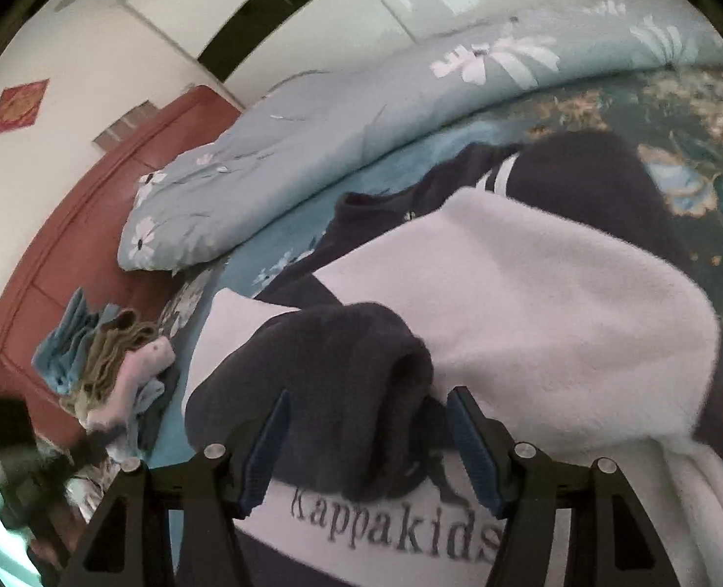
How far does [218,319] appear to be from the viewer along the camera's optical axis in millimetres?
266

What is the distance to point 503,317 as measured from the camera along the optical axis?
12.4 cm

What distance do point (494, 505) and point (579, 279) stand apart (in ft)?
0.30

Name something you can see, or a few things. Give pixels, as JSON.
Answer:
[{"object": "rolled blue floral duvet", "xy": [320, 124]}, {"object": "red-brown headboard", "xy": [74, 212]}, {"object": "dark floral bedspread", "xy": [702, 139]}]

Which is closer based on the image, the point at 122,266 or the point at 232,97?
the point at 122,266

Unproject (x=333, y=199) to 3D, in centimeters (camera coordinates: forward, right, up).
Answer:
(41.4, -4.0, 13.4)

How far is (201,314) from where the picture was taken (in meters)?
0.53

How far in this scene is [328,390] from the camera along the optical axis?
138 millimetres

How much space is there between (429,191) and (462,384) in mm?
165

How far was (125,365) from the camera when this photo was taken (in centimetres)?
33.9

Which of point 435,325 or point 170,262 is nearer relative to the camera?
point 435,325

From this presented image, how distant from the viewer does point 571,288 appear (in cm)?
10.2

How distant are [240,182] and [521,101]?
64.7 cm

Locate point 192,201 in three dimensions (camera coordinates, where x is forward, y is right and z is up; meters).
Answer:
(0.714, -0.471, 0.263)

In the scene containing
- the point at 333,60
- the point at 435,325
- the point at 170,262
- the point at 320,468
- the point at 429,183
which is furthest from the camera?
the point at 333,60

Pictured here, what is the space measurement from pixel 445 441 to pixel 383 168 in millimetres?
338

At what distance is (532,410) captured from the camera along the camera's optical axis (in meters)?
0.09

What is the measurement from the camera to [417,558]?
90mm
